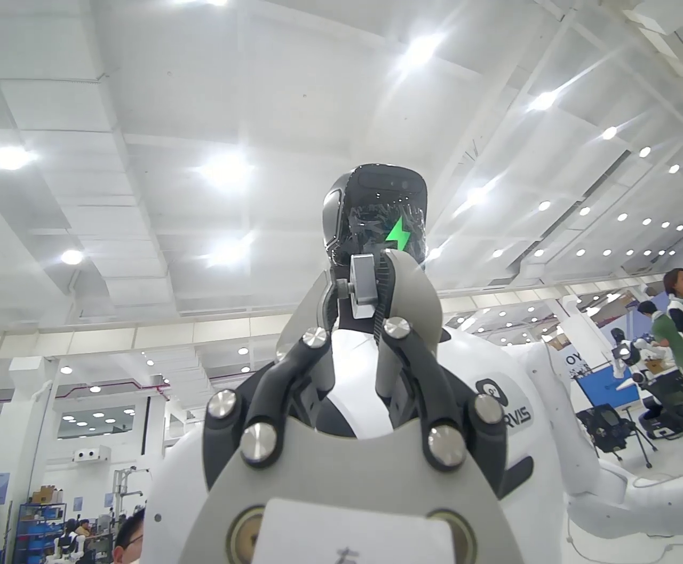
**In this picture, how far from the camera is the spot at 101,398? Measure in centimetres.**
502.1

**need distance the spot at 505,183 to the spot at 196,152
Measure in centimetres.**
444.5

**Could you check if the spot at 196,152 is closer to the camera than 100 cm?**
no

